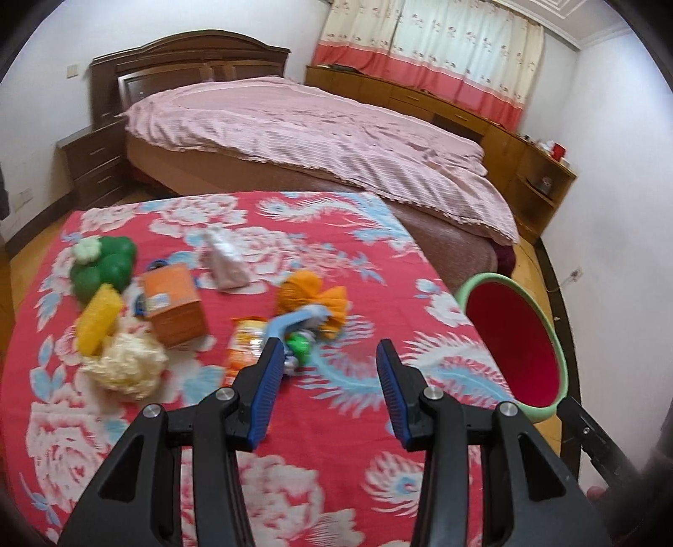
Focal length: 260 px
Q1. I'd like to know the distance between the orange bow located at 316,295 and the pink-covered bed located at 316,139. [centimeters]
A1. 70.8 centimeters

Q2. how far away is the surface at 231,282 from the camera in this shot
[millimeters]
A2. 234 millimeters

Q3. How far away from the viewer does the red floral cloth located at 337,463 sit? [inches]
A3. 5.8 inches

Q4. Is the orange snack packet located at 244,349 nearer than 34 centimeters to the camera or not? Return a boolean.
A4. true

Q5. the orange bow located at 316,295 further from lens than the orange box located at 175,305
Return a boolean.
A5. true

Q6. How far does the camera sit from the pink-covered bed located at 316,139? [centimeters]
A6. 76.1 centimeters

